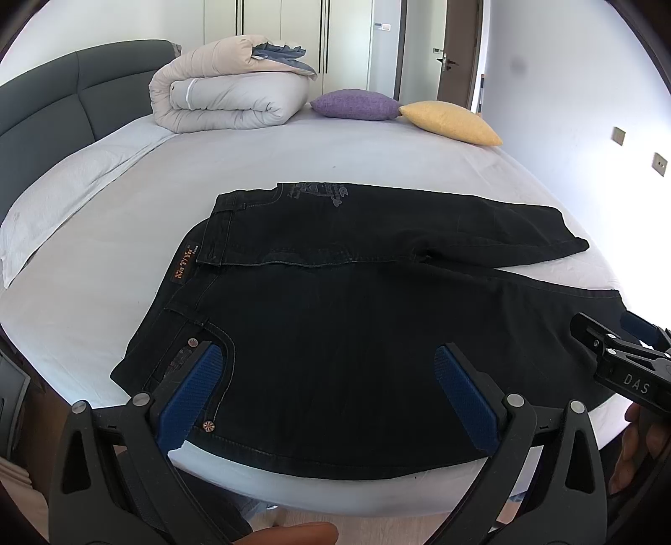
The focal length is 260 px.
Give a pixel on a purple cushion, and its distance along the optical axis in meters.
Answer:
[357, 105], 0.951 meters

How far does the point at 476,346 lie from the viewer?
248 millimetres

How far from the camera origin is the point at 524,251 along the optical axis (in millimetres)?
365

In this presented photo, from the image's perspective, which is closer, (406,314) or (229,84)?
(406,314)

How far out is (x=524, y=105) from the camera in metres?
1.678

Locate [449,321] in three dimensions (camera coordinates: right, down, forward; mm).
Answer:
(136, 55, 273)

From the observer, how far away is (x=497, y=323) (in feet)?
0.887

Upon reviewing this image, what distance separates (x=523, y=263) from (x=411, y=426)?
1.138 feet

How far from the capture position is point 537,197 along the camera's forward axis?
582mm

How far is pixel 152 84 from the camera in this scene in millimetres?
796

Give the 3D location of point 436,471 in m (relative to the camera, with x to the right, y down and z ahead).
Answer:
(0.094, 0.178, 0.168)

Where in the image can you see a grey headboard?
(50, 101)

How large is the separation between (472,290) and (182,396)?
32.9 centimetres

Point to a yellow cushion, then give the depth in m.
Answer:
[453, 122], 0.797 m

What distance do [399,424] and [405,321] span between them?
0.372 ft

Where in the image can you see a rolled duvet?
(231, 97)

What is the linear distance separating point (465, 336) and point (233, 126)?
3.725ft

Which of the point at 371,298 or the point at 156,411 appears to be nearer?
the point at 156,411

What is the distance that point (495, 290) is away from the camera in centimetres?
30.6

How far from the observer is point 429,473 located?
16.7 cm

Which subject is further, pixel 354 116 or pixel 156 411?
pixel 354 116
